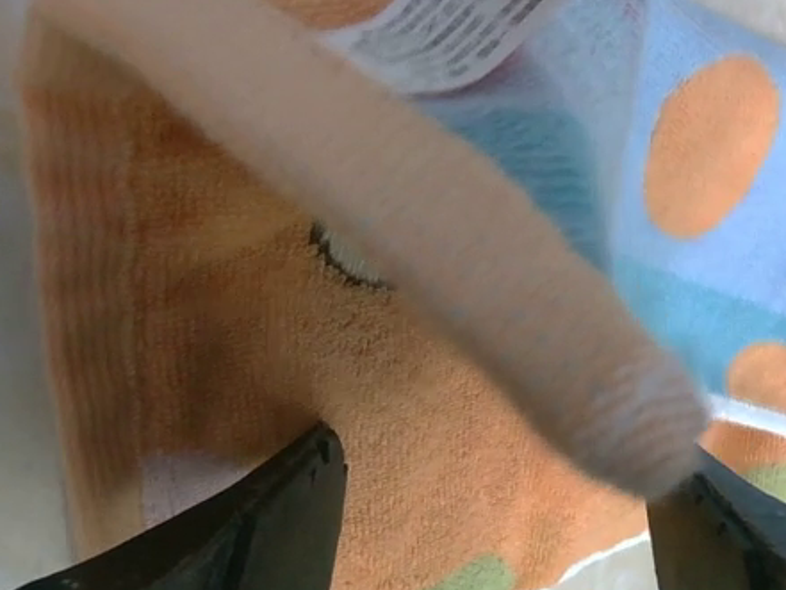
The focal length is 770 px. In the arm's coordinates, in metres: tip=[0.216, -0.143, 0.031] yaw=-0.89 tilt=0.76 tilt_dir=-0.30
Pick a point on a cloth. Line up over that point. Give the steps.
Cloth: pixel (665, 225)
Going straight down, the gripper lands at: (428, 399)
Error right in the picture ≈ 0.065 m
Error up in the picture ≈ 0.027 m
Picture right, in the arm's axes = (cos(yaw), sin(yaw)) = (cos(-0.89), sin(-0.89)) = (0.629, -0.777)
Picture up, in the arm's axes = (-sin(yaw), cos(yaw)) = (0.777, 0.629)
Move = error right × picture right + error up × picture up = 0.065 × (0.629, -0.777) + 0.027 × (0.777, 0.629) = (0.062, -0.034) m
New position = tip + move = (0.216, -0.143) + (0.062, -0.034) = (0.278, -0.177) m
Length of the move = √(0.062² + (-0.034)²) = 0.071 m
Lined up to begin with (within 0.02 m)? 0.071 ≥ 0.02, so no
